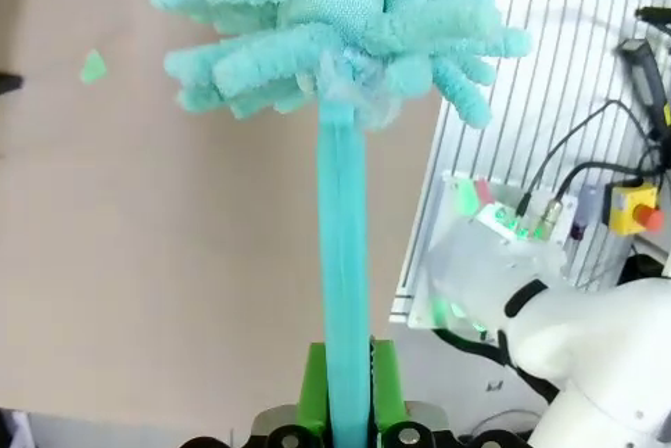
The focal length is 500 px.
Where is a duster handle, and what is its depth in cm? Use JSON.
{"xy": [347, 305], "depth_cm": 10.8}
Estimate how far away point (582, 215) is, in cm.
72.7
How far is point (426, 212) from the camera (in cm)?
68.4
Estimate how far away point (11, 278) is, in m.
0.468
